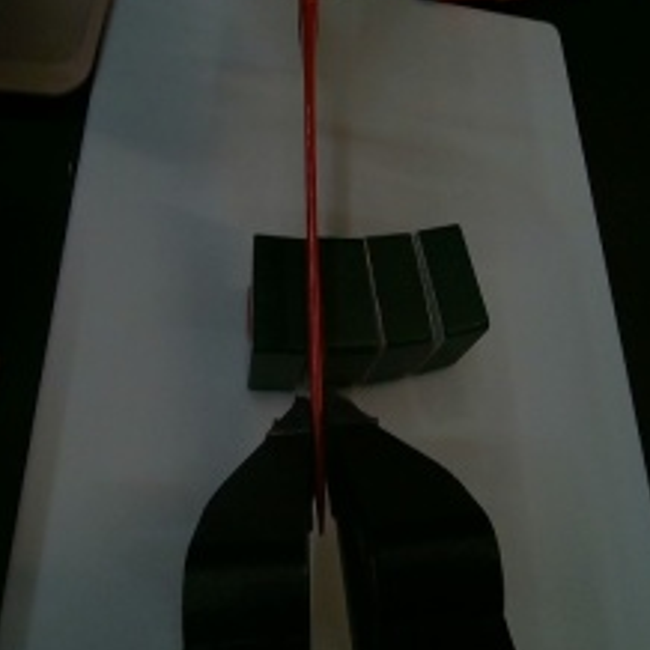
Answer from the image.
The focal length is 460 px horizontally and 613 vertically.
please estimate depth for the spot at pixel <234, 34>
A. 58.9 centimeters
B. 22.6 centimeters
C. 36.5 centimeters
B.
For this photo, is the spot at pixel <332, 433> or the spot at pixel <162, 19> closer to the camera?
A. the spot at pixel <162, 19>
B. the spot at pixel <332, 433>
B.
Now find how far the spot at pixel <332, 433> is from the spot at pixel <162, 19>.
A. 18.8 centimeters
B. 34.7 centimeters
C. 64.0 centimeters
A.
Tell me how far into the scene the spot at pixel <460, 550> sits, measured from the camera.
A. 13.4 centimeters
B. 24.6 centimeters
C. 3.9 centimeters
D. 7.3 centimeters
D.
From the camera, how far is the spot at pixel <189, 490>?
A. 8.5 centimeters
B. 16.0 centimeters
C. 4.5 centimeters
B.
